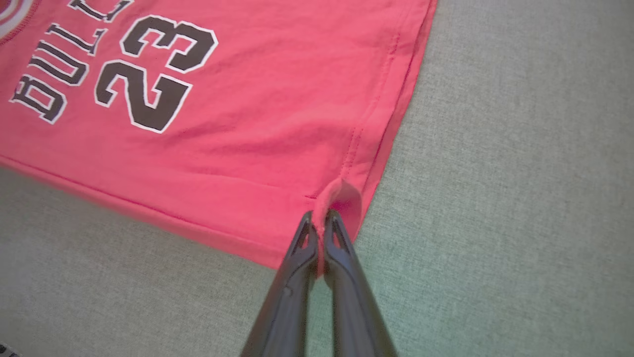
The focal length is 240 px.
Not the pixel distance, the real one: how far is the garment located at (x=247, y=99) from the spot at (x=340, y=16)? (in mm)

approx. 98 mm

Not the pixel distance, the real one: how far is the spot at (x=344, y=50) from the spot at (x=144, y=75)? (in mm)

approx. 150 mm

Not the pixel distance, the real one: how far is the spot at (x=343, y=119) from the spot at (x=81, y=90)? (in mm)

approx. 204 mm

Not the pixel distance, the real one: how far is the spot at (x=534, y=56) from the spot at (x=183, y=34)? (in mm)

approx. 267 mm

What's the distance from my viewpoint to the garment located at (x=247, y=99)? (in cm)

approx. 16.8 cm

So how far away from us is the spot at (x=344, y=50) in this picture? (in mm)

approx. 174 mm

